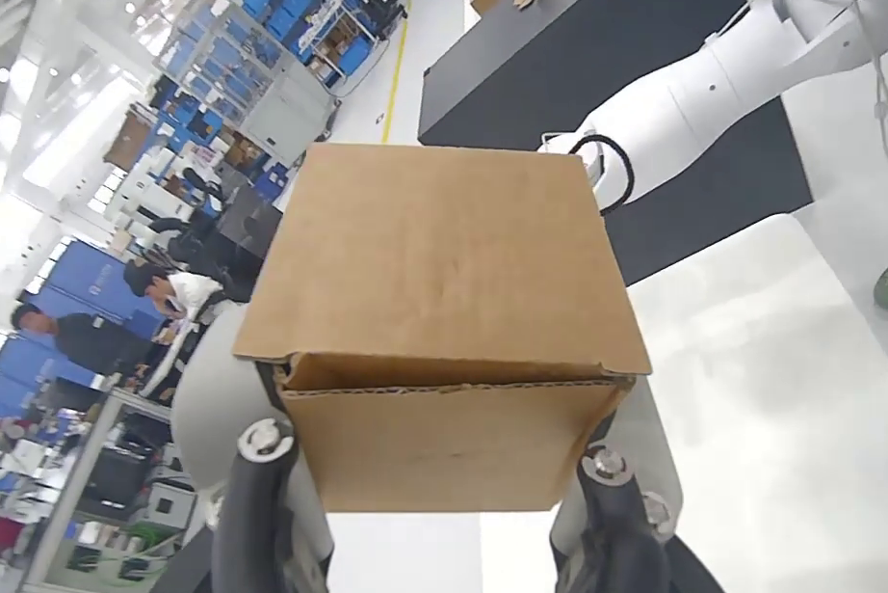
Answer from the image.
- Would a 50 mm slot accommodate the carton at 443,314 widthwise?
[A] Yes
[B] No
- [B]
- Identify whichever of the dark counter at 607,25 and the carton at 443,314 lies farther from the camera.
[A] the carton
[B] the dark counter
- [B]
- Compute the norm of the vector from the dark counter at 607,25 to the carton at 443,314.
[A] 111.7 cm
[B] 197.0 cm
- [A]
